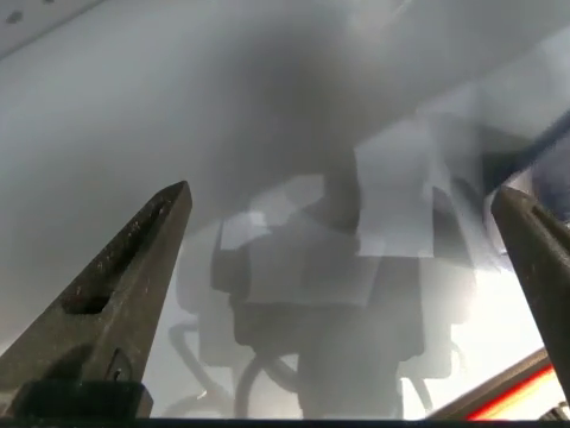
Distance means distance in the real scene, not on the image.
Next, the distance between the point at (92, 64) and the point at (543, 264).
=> I get 9.1 inches.
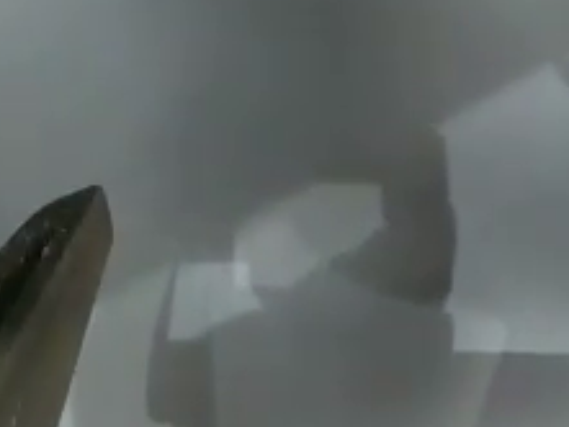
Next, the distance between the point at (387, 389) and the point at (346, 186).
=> I get 1.8 inches.
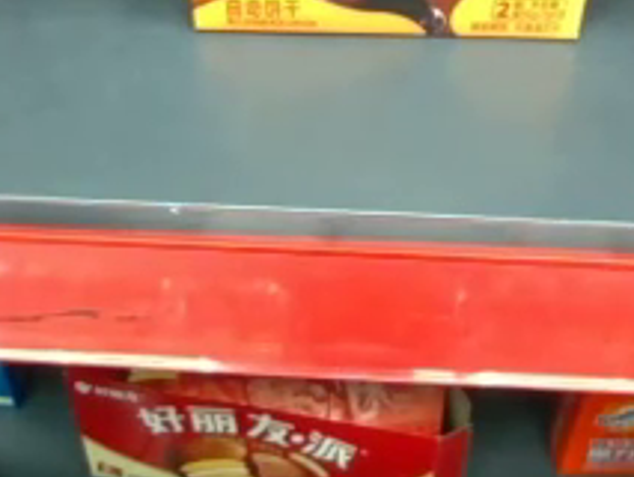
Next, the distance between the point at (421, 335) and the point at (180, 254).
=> I get 2.9 inches.
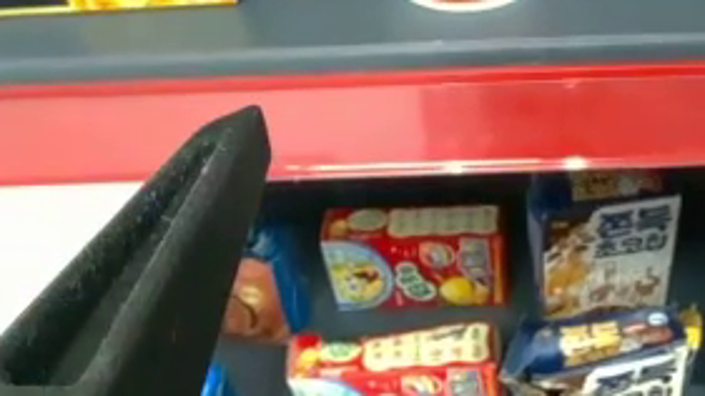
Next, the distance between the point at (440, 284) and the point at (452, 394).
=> I get 4.6 inches.
